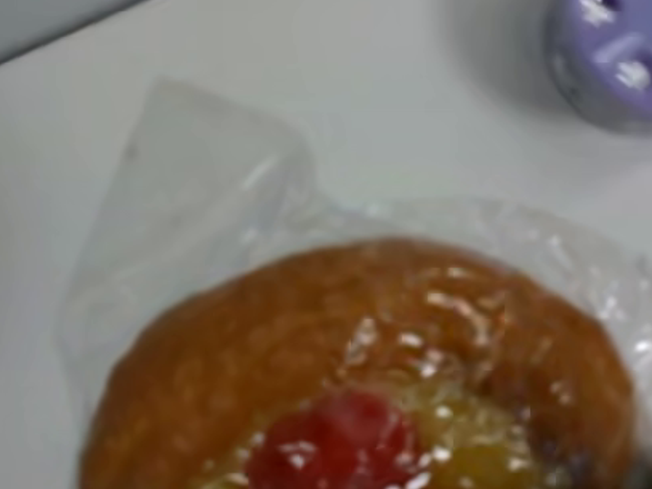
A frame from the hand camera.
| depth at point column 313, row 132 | 27 cm |
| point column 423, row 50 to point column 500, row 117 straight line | 3 cm |
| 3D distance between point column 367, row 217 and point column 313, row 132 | 3 cm |
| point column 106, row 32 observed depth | 27 cm |
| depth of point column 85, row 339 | 26 cm |
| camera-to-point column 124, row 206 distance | 27 cm |
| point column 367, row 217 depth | 27 cm |
